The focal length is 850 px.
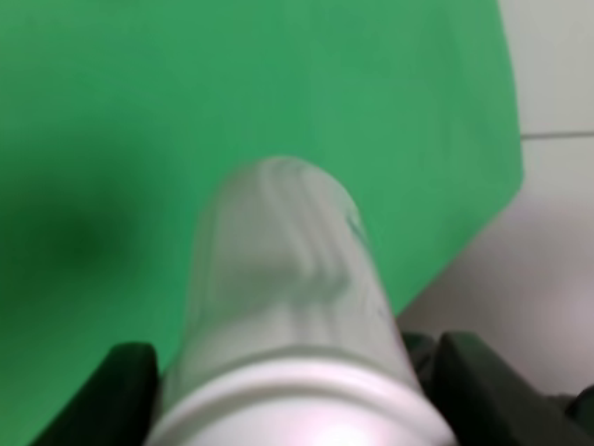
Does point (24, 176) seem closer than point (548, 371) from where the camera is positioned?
Yes

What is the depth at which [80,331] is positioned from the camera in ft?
1.344

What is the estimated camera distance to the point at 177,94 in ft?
1.493

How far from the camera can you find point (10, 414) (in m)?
0.381

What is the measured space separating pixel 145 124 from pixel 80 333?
0.112m

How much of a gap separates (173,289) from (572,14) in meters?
0.454

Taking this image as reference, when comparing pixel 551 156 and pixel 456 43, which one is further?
pixel 551 156

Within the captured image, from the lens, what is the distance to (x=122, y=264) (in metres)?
0.428

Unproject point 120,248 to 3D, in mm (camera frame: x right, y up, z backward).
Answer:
(-89, -13, -427)

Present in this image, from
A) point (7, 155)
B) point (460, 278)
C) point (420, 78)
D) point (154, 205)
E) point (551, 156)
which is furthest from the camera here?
point (460, 278)

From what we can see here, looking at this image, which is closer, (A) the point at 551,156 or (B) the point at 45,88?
(B) the point at 45,88

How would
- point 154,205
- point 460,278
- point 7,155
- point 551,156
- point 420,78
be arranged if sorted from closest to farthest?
point 7,155 < point 154,205 < point 420,78 < point 551,156 < point 460,278

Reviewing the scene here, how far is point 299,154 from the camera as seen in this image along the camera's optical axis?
21.06 inches

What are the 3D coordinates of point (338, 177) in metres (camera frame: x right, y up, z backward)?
(0.028, 0.030, -0.570)

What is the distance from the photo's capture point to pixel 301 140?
0.538 meters

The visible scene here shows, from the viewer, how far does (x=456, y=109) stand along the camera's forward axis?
0.696 meters

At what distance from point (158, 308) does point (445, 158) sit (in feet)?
1.046

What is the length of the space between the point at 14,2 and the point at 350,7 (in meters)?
0.264

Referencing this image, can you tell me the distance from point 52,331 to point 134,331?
1.97 inches

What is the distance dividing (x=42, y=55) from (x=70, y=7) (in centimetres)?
2.9

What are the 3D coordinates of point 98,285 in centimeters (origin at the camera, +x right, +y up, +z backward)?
(-9.8, -3.1, -41.7)

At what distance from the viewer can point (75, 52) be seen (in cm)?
40.4

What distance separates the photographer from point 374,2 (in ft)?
1.972
